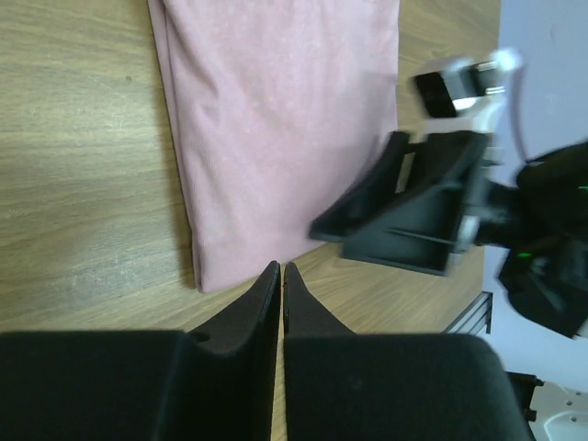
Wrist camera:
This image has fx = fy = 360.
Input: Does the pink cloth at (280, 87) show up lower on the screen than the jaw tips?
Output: no
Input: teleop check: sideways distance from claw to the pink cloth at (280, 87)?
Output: 4 millimetres to the left
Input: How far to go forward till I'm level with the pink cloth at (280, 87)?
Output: around 149 millimetres
